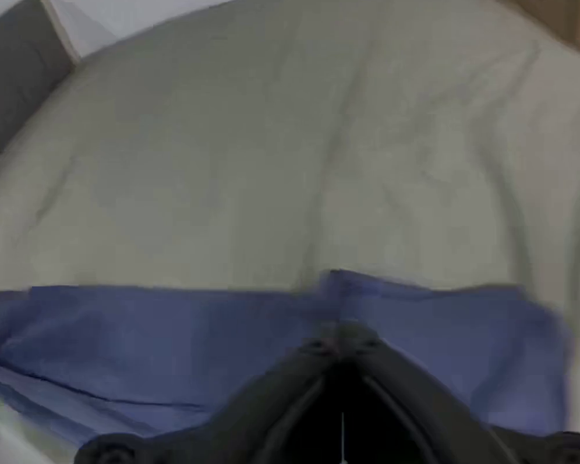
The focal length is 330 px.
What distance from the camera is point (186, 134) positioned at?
0.475 metres

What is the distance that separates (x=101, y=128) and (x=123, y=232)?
379mm

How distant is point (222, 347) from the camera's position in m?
0.265

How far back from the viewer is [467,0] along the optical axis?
1.580 feet

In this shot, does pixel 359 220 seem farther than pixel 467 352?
Yes

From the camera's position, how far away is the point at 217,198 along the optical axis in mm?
370

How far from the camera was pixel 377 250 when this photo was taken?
0.267m

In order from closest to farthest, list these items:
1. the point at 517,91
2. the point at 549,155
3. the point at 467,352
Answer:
the point at 467,352 < the point at 549,155 < the point at 517,91

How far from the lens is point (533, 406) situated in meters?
0.155

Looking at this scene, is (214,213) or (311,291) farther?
(214,213)

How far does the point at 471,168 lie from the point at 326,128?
0.176 m

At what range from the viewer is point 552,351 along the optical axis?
0.552 feet

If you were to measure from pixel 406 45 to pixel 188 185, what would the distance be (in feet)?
1.253

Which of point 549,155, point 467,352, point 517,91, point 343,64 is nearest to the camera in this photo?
point 467,352

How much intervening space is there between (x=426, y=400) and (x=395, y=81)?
0.413 m

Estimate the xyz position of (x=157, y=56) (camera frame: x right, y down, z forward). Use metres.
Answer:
(-0.393, -0.477, 0.808)

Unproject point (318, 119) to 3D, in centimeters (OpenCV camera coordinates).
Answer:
(3.3, -13.9, 39.1)

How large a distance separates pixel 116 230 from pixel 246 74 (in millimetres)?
338

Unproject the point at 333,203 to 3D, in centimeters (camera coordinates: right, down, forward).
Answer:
(4.1, -2.7, 30.9)

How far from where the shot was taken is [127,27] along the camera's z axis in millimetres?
997

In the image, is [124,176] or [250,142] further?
[124,176]

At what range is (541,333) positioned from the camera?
7.00 inches

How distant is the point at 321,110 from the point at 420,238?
0.226 meters
